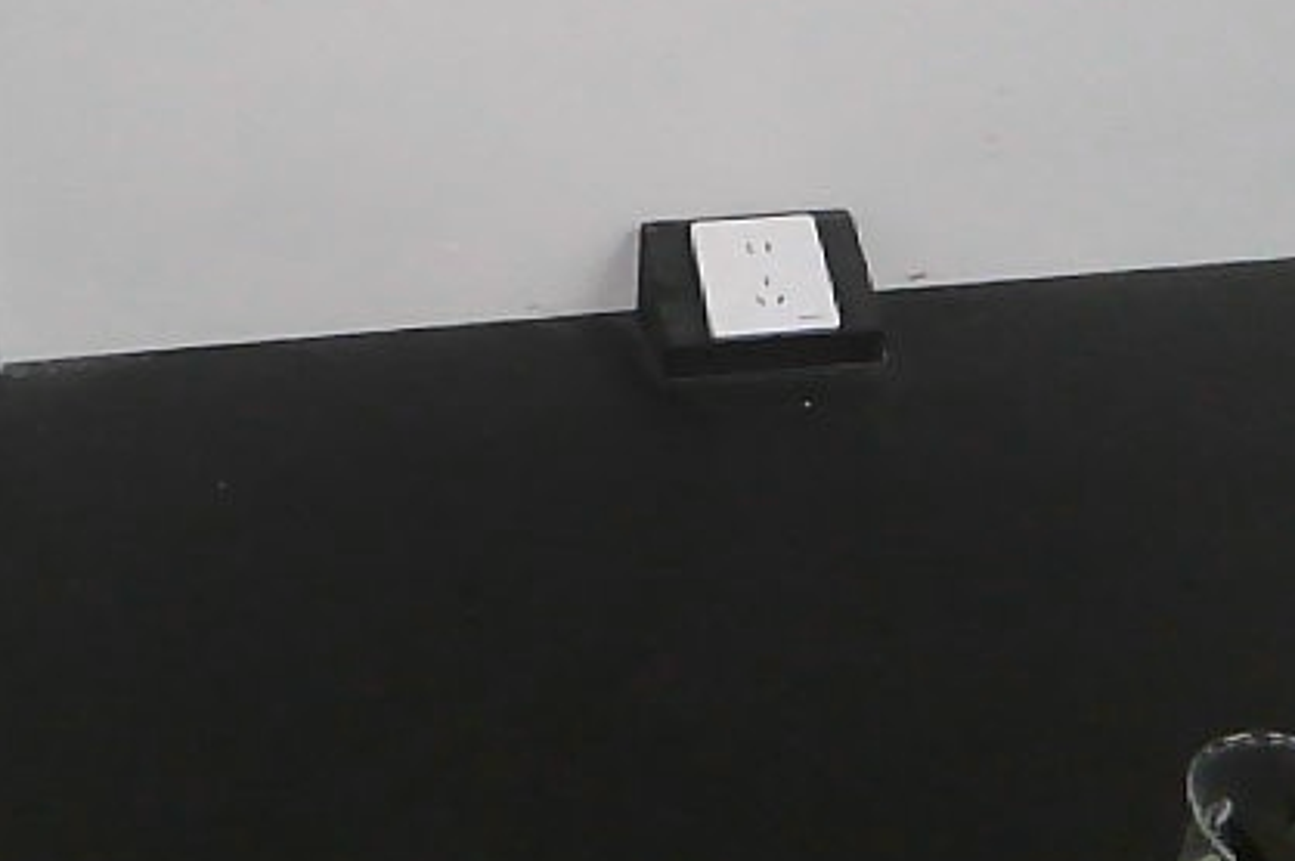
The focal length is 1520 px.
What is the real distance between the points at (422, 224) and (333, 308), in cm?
8.3
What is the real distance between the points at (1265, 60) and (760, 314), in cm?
41.4
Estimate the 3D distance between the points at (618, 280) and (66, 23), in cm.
39.3
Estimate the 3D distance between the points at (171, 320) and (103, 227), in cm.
7.8
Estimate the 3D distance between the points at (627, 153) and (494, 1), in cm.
14.0
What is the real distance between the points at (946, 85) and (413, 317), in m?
0.390
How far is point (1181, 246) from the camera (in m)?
1.117
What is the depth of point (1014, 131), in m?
1.044
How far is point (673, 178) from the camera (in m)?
1.018
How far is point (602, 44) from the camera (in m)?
0.974
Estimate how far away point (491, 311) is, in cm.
103.8
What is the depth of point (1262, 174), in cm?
110.2
